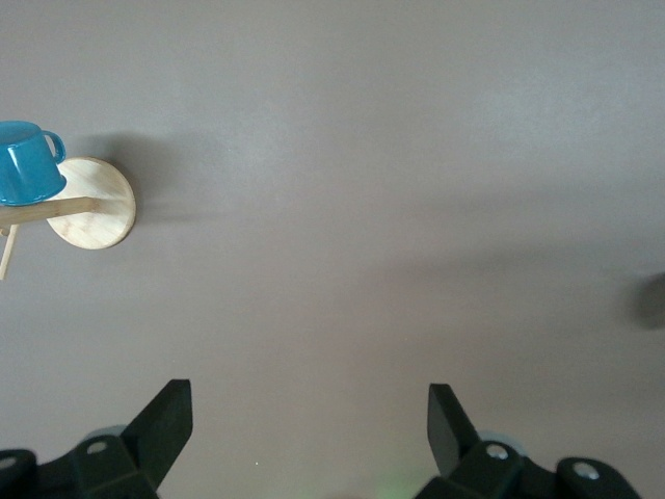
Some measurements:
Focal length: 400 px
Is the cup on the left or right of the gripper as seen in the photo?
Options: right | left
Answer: left
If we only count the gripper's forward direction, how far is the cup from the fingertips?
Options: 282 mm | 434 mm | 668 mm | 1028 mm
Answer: 282 mm
